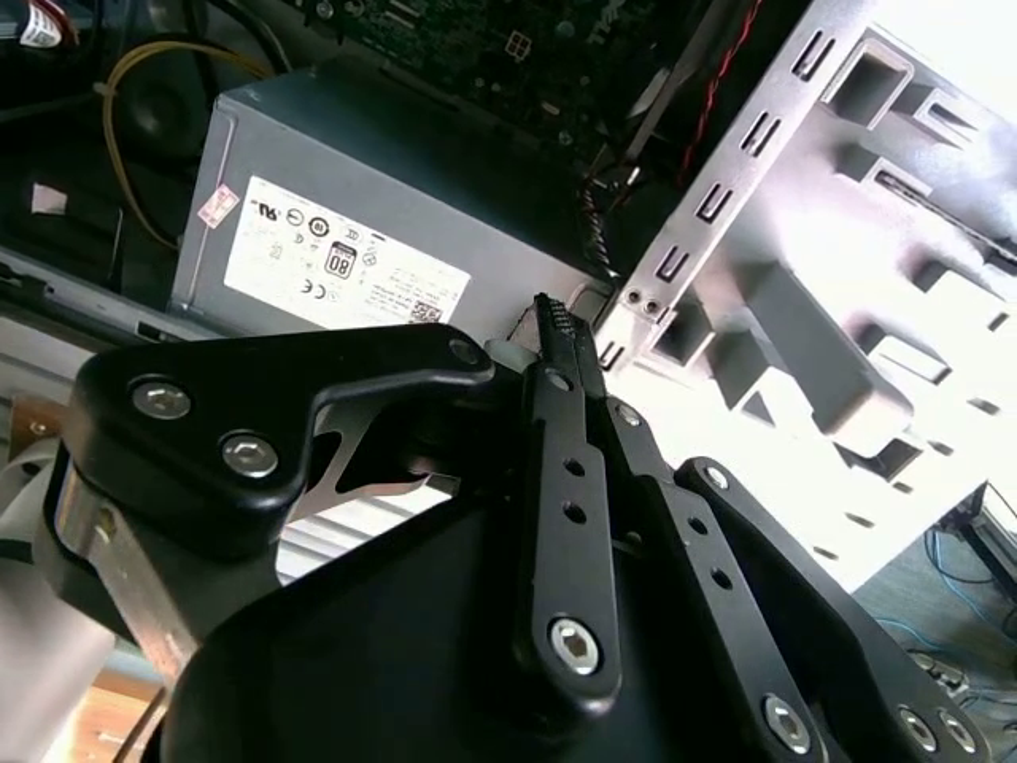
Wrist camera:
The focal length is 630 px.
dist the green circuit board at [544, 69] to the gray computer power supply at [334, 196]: 6 inches
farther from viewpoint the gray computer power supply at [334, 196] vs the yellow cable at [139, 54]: The yellow cable
